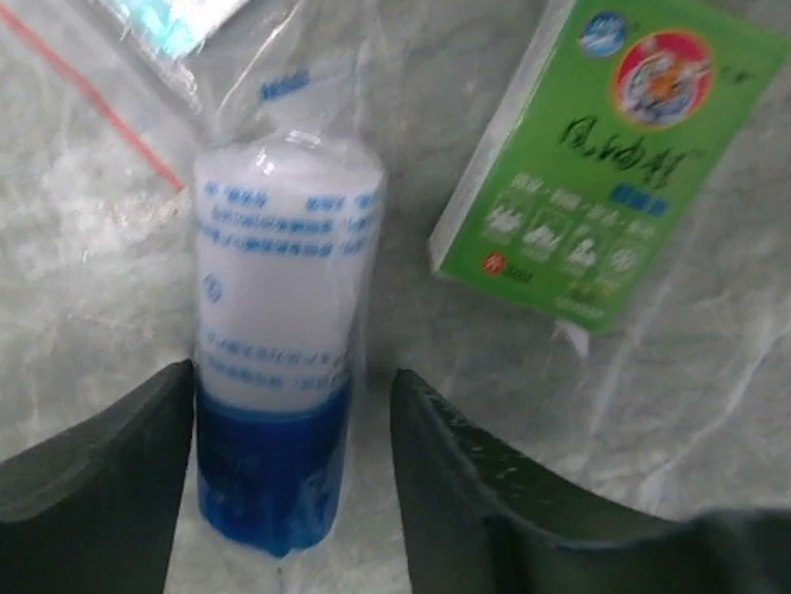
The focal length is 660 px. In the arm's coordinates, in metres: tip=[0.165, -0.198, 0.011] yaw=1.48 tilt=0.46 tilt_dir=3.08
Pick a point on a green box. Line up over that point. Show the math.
Green box: pixel (636, 85)
Going straight down, the gripper lands at: (291, 379)
Offset right in the picture ≈ 0.057 m
Offset up in the picture ≈ 0.066 m
Picture right, in the arm's axes = (cos(yaw), sin(yaw)) = (cos(1.48), sin(1.48)) = (0.091, 0.996)
Picture up, in the arm's axes = (-sin(yaw), cos(yaw)) = (-0.996, 0.091)
Move = offset right · picture right + offset up · picture up = 0.057 · (0.091, 0.996) + 0.066 · (-0.996, 0.091) = (-0.061, 0.063) m
Target = tip + move = (0.165, -0.198) + (-0.061, 0.063) = (0.104, -0.135) m
Length of the move = √((-0.061)² + 0.063²) = 0.088 m
Lined up to begin with (within 0.02 m)? 0.088 ≥ 0.02, so no
